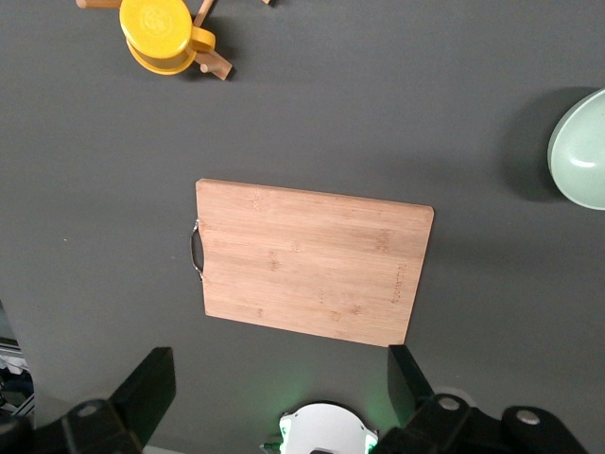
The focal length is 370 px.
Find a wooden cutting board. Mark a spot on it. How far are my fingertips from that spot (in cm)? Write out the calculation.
Where the fingertips would meet: at (282, 369), depth ≈ 16.4 cm
Wooden cutting board: at (318, 264), depth ≈ 53.9 cm
Ahead = object depth − fingertip depth = 53.9 − 16.4 = 37.5 cm
Right of the fingertips ≈ 2.9 cm
Down from the fingertips ≈ -1.3 cm
Straight-line distance = √(ahead² + right² + down²) = √(37.5² + 2.9² + (-1.3)²) = 37.6 cm
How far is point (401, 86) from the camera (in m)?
0.43
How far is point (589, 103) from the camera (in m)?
0.40
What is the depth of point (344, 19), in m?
0.42
